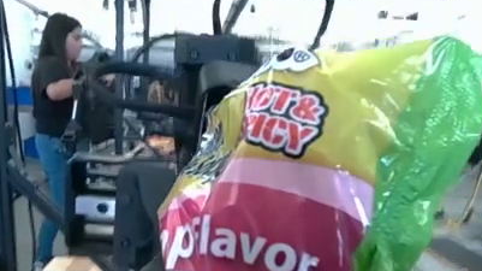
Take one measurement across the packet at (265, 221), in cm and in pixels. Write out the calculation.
Real size: about 5.3 cm
Edges: (160, 221), (430, 221)
Size in the image = 430 - 160 = 270 px
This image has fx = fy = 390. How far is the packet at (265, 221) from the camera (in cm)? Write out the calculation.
Depth = focal length * real size / size in the image = 390 * 5.3 / 270 = 7.7 cm
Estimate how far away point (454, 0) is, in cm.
400.7
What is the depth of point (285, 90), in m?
0.078
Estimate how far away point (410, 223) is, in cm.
7.0
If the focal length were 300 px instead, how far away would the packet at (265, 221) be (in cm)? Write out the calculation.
Depth = focal length * real size / size in the image = 300 * 5.3 / 270 = 5.9 cm
